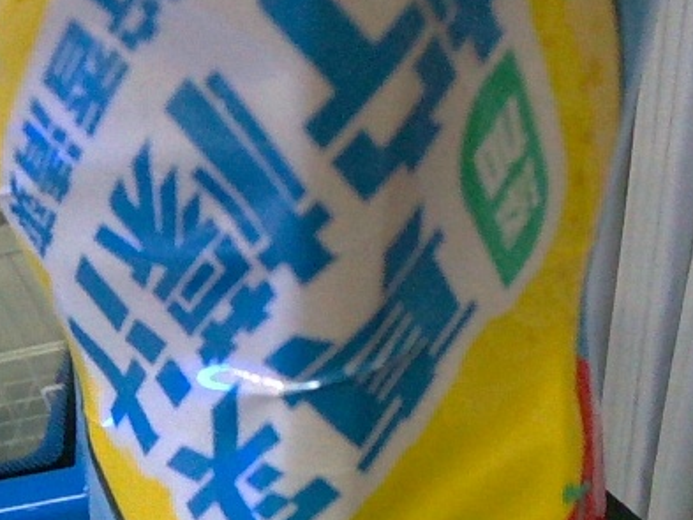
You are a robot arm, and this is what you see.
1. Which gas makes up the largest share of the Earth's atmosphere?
Nitrogen
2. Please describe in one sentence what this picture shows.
The picture is a blurry close-up of a shiny, printed package with bold lettering on a pale panel and yellow areas around it.
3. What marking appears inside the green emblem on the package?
White characters
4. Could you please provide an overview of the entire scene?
A glossy package in yellow and white, printed with large blue East Asian characters and a green emblem, fills most of the view. Behind it on the right is a pale surface with vertical folds or ridges. On the left, part of a blue object and a greyish area are visible near the lower edge.
5. does the point @ 312,251 exceed 0.1 m in distance from the camera
Format: JSON
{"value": false}
